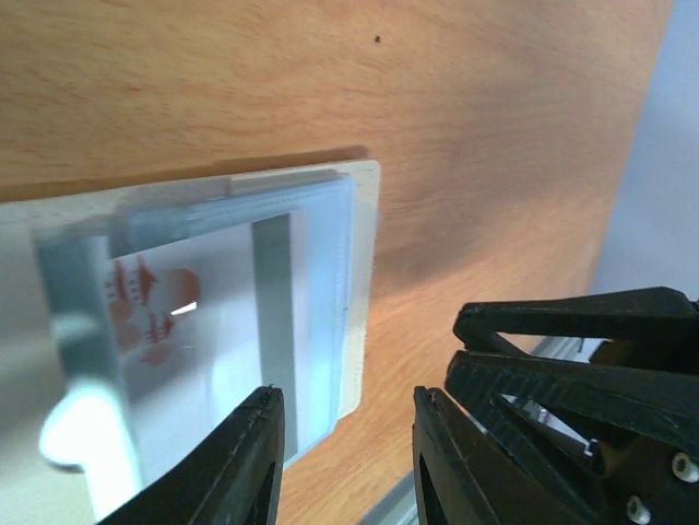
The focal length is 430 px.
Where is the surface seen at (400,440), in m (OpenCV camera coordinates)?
(0.031, 0.102, 0.240)

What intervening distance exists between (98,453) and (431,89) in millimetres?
158

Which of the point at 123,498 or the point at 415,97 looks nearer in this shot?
the point at 123,498

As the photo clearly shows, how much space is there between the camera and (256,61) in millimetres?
106

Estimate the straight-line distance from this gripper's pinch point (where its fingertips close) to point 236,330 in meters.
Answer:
0.037

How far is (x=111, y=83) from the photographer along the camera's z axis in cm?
8.4

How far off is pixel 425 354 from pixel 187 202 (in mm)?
169

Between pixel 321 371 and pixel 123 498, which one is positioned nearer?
pixel 123 498

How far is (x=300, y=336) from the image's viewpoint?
134 mm

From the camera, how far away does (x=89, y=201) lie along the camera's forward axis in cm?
8.5

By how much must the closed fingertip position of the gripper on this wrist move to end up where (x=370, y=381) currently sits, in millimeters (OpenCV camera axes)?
(11, 22, 100)

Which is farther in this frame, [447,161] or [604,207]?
[604,207]

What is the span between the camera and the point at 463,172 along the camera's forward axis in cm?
20.5

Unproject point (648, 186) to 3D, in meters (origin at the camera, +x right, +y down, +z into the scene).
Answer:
(0.388, -0.093, 0.544)

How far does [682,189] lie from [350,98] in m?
0.570

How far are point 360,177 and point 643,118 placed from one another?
55.5 centimetres

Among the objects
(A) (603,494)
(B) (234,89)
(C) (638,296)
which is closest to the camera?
(B) (234,89)

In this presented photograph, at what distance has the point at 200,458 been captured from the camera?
6.3 cm

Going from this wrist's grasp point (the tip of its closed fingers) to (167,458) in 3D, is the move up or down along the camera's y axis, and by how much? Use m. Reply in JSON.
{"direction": "down", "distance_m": 0.018}

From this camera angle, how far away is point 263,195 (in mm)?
110

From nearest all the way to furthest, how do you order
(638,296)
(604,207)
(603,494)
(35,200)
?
(35,200)
(603,494)
(638,296)
(604,207)

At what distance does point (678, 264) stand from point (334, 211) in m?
0.598

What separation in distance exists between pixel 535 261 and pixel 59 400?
33.2 centimetres

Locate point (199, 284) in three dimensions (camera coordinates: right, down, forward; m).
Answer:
(-0.034, 0.006, 0.100)

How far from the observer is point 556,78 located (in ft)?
0.864

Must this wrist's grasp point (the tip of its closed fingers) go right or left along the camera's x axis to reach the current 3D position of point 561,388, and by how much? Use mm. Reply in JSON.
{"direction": "right", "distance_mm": 61}

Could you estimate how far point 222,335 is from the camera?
0.109 m
